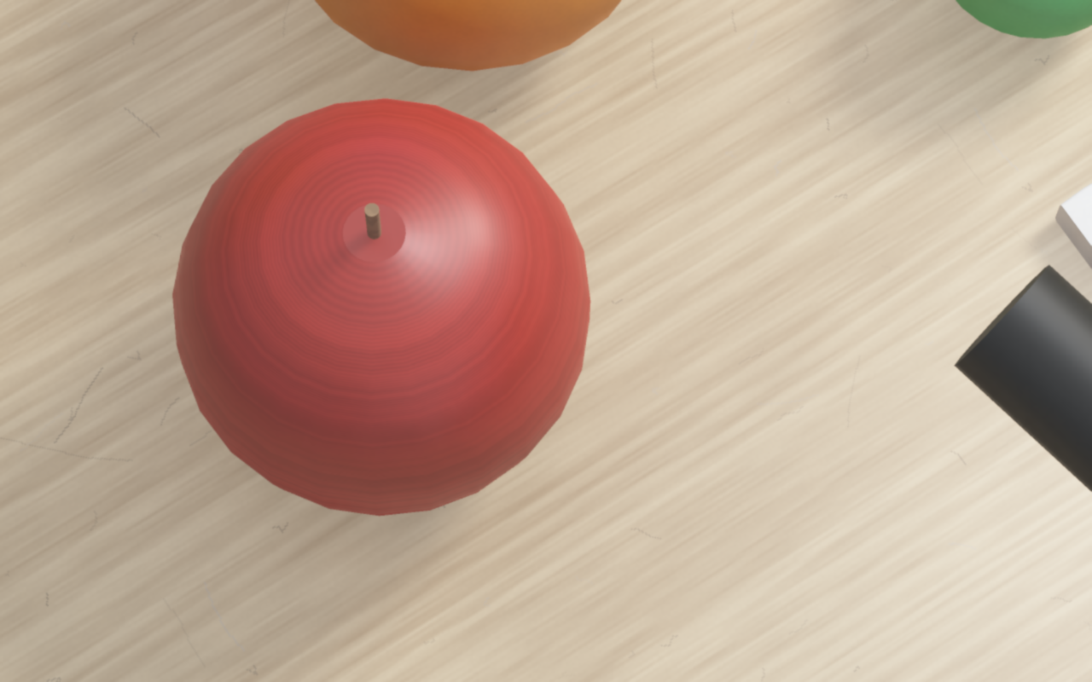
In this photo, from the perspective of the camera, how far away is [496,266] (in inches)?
22.84

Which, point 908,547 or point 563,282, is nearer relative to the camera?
point 563,282

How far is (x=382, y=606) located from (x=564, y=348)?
0.224 ft

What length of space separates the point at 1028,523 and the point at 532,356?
0.111 metres

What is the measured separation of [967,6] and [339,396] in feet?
0.524

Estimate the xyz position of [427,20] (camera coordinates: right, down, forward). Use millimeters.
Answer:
(-22, -60, 619)

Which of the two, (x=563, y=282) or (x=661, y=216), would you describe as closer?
(x=563, y=282)

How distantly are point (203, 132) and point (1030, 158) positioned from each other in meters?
0.165

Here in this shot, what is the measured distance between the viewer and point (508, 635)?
62.4 centimetres

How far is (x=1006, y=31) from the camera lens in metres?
0.653

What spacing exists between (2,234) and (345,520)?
91mm

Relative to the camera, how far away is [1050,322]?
0.514 metres

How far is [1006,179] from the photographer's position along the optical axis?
65.8cm

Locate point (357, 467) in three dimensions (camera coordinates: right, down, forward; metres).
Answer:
(-0.033, 0.022, 0.584)

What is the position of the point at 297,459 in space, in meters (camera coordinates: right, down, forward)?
(-0.044, 0.021, 0.587)

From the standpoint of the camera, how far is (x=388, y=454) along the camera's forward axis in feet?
1.910

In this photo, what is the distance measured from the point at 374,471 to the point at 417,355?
2.5 cm

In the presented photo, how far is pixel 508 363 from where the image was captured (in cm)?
58.2

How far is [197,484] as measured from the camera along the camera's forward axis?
24.97 inches

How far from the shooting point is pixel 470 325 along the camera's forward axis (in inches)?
22.70
